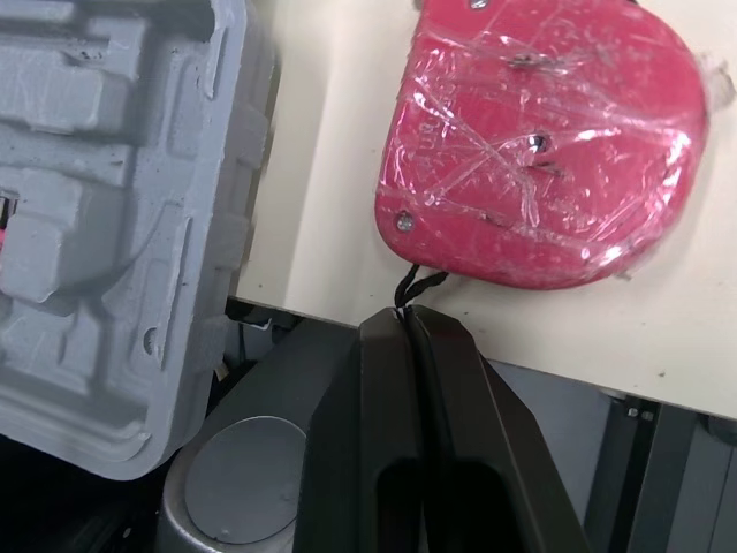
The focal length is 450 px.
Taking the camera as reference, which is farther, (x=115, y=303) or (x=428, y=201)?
(x=115, y=303)

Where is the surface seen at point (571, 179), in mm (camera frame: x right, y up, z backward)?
(38, 18, -83)

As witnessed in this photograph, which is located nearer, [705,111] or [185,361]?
[705,111]

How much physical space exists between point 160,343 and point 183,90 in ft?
0.22

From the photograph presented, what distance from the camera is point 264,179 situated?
0.383 feet

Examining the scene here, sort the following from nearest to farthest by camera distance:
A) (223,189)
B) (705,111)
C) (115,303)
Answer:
(705,111) < (223,189) < (115,303)

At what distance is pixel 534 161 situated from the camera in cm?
8.4

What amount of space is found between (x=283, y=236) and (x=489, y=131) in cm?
5.7

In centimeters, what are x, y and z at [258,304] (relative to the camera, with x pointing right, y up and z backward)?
(-2.9, -0.7, -12.2)

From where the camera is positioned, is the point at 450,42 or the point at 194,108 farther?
the point at 194,108

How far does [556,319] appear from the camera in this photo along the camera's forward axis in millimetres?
98

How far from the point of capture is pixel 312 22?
0.368ft

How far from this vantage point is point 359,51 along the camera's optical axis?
10.9 centimetres

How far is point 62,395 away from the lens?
120mm

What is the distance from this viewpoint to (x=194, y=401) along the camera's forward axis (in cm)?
10.8

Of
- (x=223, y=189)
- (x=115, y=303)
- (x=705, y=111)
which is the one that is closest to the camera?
(x=705, y=111)

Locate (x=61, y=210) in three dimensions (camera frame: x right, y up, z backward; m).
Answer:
(-0.081, 0.018, -0.118)

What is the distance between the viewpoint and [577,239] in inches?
3.30

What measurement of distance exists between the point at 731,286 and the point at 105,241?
14.9 cm

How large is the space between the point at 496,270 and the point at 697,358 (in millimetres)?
47

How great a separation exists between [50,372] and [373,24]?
0.13m

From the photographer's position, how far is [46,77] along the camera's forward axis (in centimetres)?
12.2
